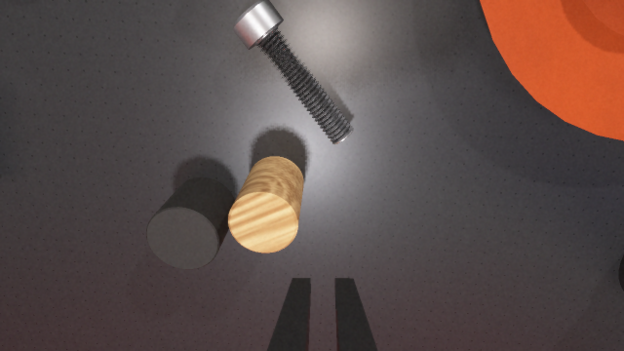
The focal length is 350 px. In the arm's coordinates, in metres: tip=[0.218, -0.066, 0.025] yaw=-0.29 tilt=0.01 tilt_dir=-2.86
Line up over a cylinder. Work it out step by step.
Cylinder: at (268, 206)
Spot straight below the gripper: (324, 156)
Error right in the image ≈ -0.028 m
Error up in the image ≈ -0.006 m
Image right, in the arm's axes = (cos(yaw), sin(yaw)) = (cos(-0.29), sin(-0.29)) = (0.958, -0.286)
Image up, in the arm's axes = (-sin(yaw), cos(yaw)) = (0.286, 0.958)
Move = error right · image right + error up · image up = -0.028 · (0.958, -0.286) + (-0.006) · (0.286, 0.958) = (-0.029, 0.002) m
Goal = tip + move = (0.218, -0.066) + (-0.029, 0.002) = (0.189, -0.064) m
Distance to move = √((-0.029)² + 0.002²) = 0.029 m
Lined up before the move (within 0.02 m)? 0.029 ≥ 0.02, so no
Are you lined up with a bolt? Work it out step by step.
Bolt: at (308, 90)
Spot straight below the gripper: (324, 156)
Error right in the image ≈ -0.008 m
Error up in the image ≈ 0.046 m
Image right, in the arm's axes = (cos(yaw), sin(yaw)) = (cos(-0.29), sin(-0.29)) = (0.958, -0.286)
Image up, in the arm's axes = (-sin(yaw), cos(yaw)) = (0.286, 0.958)
Move = error right · image right + error up · image up = -0.008 · (0.958, -0.286) + 0.046 · (0.286, 0.958) = (0.005, 0.046) m
Goal = tip + move = (0.218, -0.066) + (0.005, 0.046) = (0.223, -0.020) m
Distance to move = √(0.005² + 0.046²) = 0.046 m
Lined up (within 0.02 m)? 0.046 ≥ 0.02, so no
